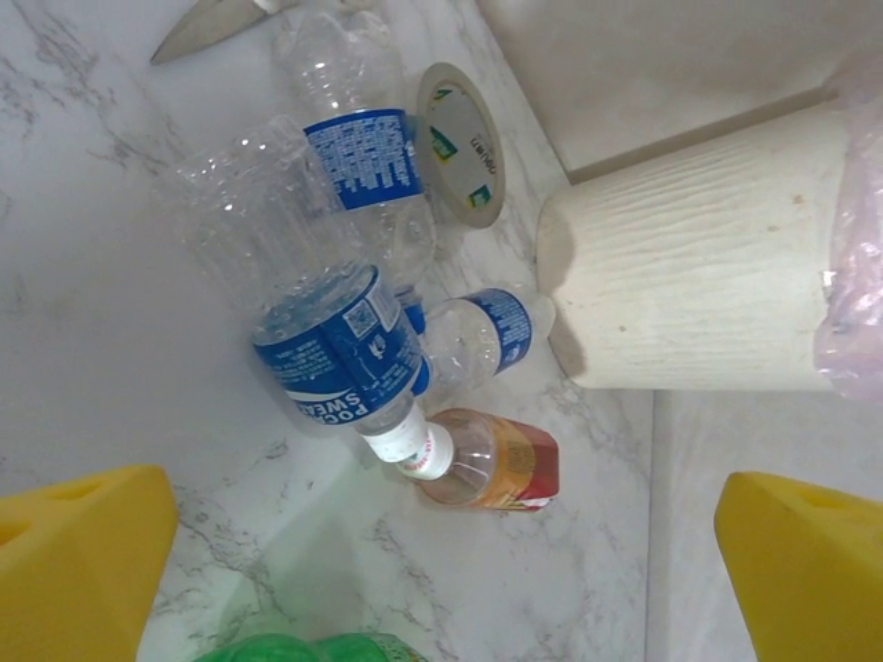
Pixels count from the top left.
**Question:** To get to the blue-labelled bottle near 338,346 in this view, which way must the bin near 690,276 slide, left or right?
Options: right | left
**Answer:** left

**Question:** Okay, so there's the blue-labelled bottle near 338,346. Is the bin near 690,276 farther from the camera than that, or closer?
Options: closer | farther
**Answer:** farther

